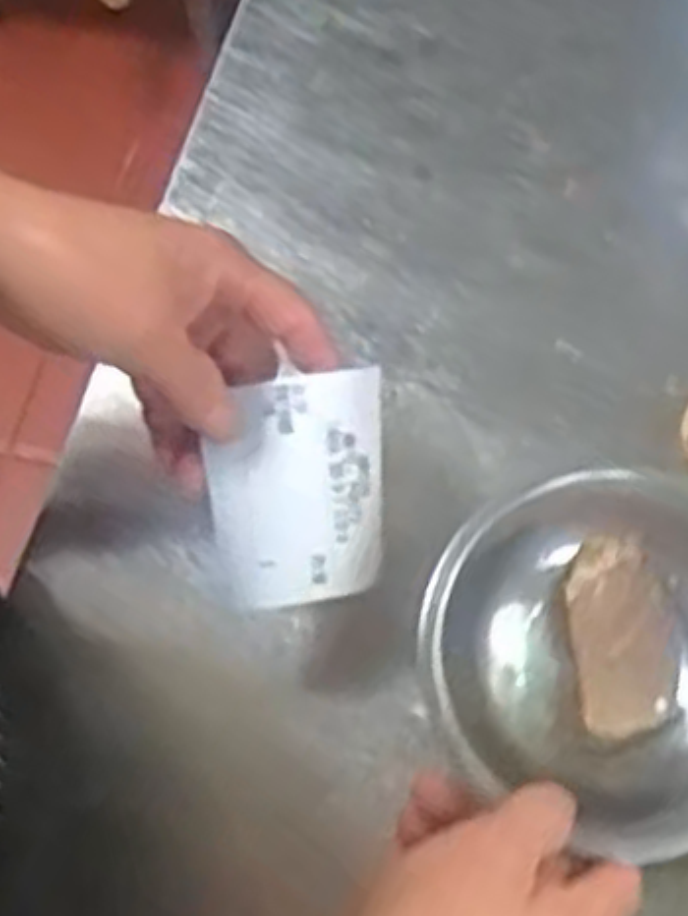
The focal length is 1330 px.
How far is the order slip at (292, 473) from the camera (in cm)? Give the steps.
Edges: (292, 372), (292, 608)
Physical span ~ 8.3 cm
Span in the image = 608 - 372 = 236 px
Depth = focal length * physical span / span in the image = 1330 * 8.3 / 236 = 46.8 cm
